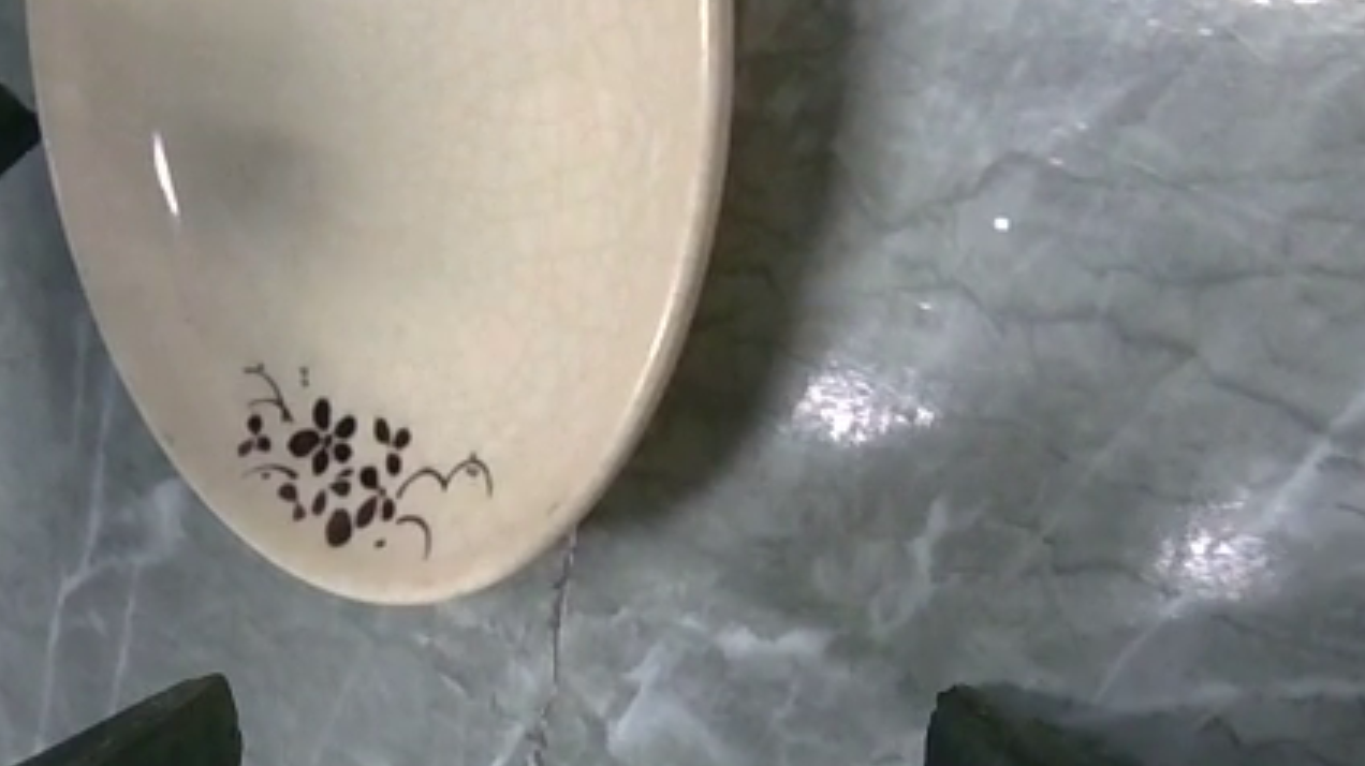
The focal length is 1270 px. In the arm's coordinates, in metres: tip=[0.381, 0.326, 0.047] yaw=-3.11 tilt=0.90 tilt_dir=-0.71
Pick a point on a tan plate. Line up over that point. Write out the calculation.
Tan plate: at (381, 72)
Going straight down, the gripper lands at: (736, 642)
Gap right in the picture ≈ -0.063 m
Gap up in the picture ≈ 0.074 m
Picture right, in the arm's axes = (cos(yaw), sin(yaw)) = (cos(-3.11), sin(-3.11)) = (-1.000, -0.032)
Picture up, in the arm's axes = (-sin(yaw), cos(yaw)) = (0.032, -1.000)
Move = gap right × picture right + gap up × picture up = -0.063 × (-1.000, -0.032) + 0.074 × (0.032, -1.000) = (0.065, -0.072) m
New position = tip + move = (0.381, 0.326) + (0.065, -0.072) = (0.446, 0.254) m
Length of the move = √(0.065² + (-0.072)²) = 0.097 m
Lined up already (within 0.02 m)? 0.097 ≥ 0.02, so no
